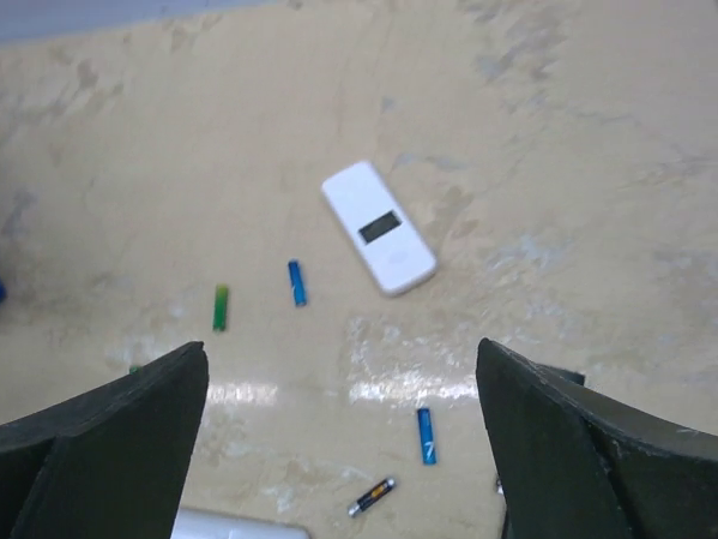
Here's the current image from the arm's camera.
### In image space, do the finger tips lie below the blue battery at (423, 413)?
No.

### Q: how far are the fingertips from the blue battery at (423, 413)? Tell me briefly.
Measured at the fingertips, my distance to the blue battery at (423, 413) is 9.7in.

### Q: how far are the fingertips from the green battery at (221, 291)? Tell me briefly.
Measured at the fingertips, my distance to the green battery at (221, 291) is 12.3in.

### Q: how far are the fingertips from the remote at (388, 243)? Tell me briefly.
Measured at the fingertips, my distance to the remote at (388, 243) is 11.0in.

